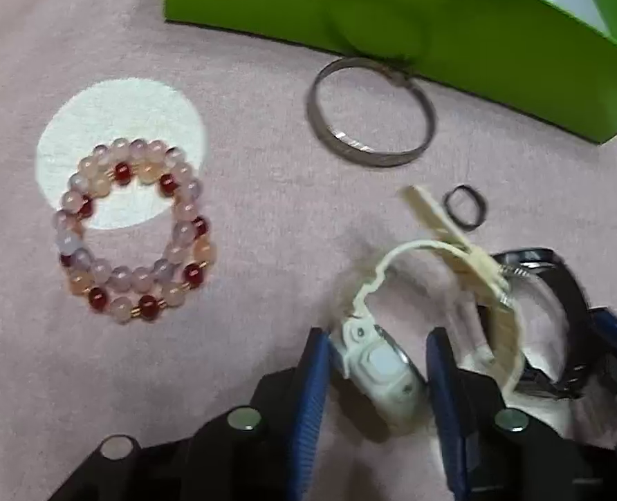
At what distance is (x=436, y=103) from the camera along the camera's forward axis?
19.8 cm

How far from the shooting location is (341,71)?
0.191 m

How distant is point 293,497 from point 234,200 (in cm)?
11.4

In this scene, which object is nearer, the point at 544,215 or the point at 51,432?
the point at 51,432

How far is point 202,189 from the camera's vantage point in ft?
0.515

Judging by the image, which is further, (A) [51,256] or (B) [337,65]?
(B) [337,65]

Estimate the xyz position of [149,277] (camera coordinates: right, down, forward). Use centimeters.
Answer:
(-5.5, 0.9, 13.8)

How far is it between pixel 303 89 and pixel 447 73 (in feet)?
0.248

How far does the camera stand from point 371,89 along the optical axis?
19.1cm

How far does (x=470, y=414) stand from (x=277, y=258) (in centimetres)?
9.5

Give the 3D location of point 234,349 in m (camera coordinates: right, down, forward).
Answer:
(-0.026, 0.034, 0.142)

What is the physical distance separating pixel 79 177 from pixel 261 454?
0.117 metres

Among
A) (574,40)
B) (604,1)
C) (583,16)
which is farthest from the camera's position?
(583,16)

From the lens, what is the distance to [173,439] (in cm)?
12.8

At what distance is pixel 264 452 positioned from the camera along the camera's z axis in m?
0.073

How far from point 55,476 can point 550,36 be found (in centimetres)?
26.9

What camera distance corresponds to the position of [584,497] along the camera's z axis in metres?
0.056

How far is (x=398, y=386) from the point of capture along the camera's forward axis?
0.112 m

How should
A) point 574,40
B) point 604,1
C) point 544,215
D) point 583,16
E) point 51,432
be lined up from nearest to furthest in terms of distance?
1. point 51,432
2. point 574,40
3. point 544,215
4. point 604,1
5. point 583,16

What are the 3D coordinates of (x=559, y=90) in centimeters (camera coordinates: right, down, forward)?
(13.2, -8.6, 18.6)

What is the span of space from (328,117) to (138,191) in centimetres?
8.7

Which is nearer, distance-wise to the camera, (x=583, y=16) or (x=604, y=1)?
(x=604, y=1)

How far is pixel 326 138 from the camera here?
173 millimetres
